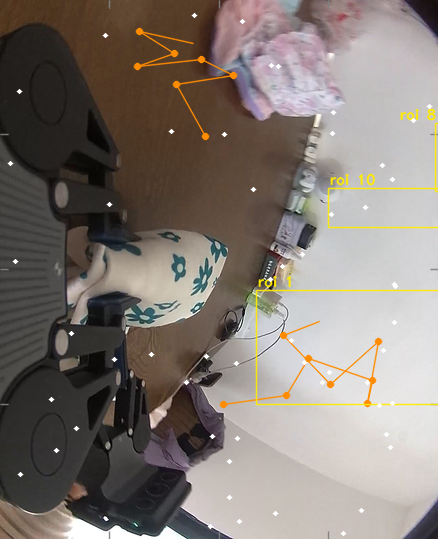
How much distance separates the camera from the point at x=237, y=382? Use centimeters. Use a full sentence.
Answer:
The point at x=237, y=382 lies at roughly 111.3 cm from the camera.
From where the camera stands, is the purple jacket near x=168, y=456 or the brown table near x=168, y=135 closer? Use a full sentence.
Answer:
Between the brown table near x=168, y=135 and the purple jacket near x=168, y=456, the nearer to the camera turns out to be the brown table.
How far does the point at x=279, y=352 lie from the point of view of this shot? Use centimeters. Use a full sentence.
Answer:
From where the picture was taken, the point at x=279, y=352 is about 90.4 cm away.
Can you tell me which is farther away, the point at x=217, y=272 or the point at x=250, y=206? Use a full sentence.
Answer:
Comparing how far the point at x=217, y=272 and the point at x=250, y=206 are from the camera, the farther is the point at x=250, y=206.
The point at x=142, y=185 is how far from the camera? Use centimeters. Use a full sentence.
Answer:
Relative to the camera, the point at x=142, y=185 sits at a depth of 22.1 cm.
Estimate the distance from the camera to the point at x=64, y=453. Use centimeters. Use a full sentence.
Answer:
The point at x=64, y=453 lies at roughly 4.9 cm from the camera.
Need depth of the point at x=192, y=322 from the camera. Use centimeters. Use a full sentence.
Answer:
In this image, the depth of the point at x=192, y=322 is roughly 48.4 cm.
